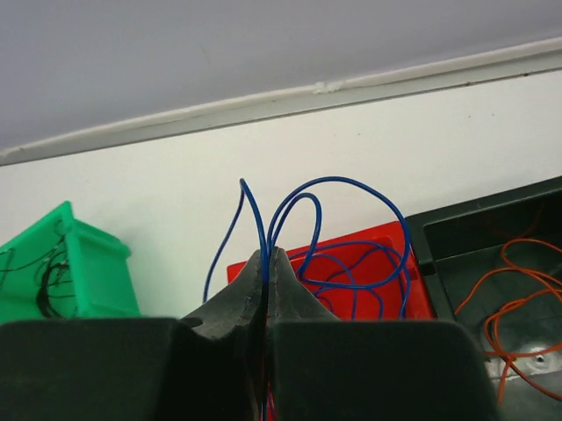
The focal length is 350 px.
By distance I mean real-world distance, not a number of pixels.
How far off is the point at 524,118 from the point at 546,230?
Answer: 10.9 centimetres
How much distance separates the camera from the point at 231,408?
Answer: 6.2 centimetres
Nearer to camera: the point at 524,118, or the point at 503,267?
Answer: the point at 503,267
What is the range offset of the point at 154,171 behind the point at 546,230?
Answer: 17.9 centimetres
